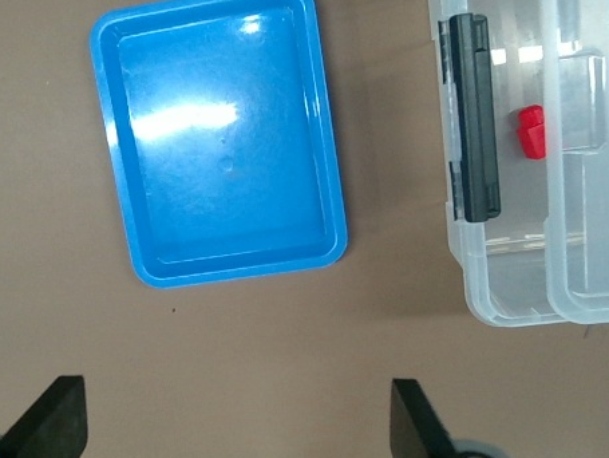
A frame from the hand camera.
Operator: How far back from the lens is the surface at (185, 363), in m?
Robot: ~0.678 meters
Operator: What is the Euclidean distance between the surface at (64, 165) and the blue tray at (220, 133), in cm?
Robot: ~20.2 centimeters
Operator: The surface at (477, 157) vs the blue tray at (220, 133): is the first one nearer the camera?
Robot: yes
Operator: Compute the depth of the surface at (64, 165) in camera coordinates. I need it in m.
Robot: ~0.630 meters
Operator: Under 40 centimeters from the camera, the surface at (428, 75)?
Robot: no
